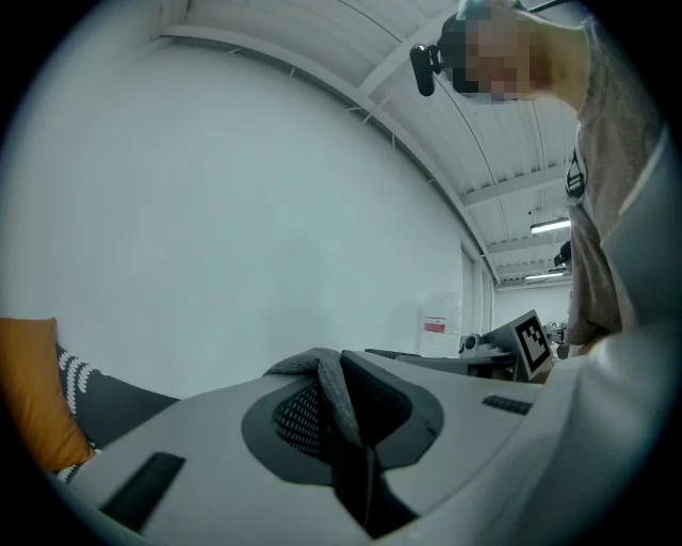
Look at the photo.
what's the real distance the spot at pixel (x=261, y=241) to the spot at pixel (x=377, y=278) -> 667 mm.
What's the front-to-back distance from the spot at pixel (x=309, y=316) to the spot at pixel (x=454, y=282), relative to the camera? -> 1056 mm.
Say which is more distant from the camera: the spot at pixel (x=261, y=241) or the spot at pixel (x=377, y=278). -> The spot at pixel (x=377, y=278).
